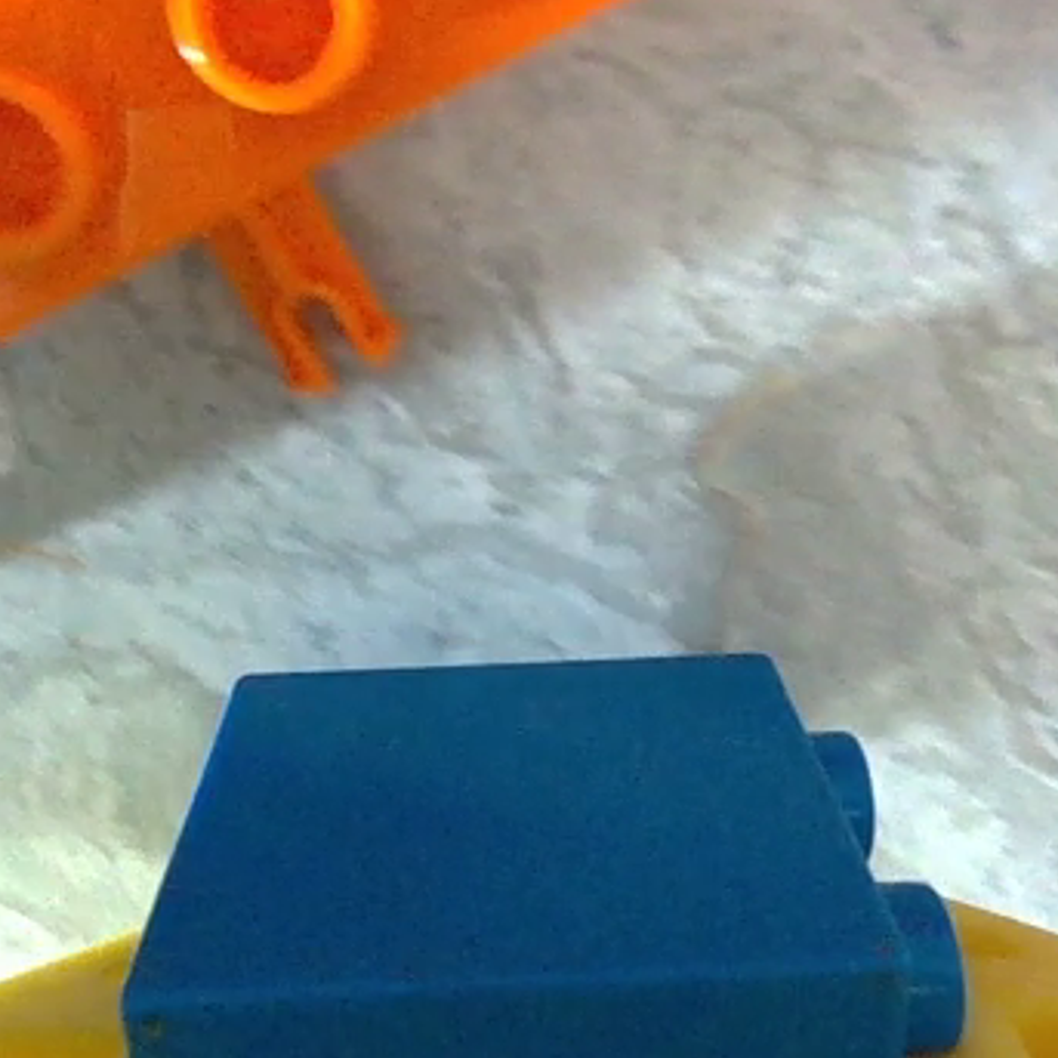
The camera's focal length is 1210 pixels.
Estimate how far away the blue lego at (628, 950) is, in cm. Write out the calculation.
Real size ≈ 4.5 cm
Edge pixels: (140, 950), (954, 950)
Size in the image = 954 - 140 = 814 px
Distance from the camera = focal length × real size / size in the image = 1210 × 4.5 / 814 = 6.7 cm
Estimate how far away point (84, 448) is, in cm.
8.9
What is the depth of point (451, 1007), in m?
0.060
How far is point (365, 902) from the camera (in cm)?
6.6
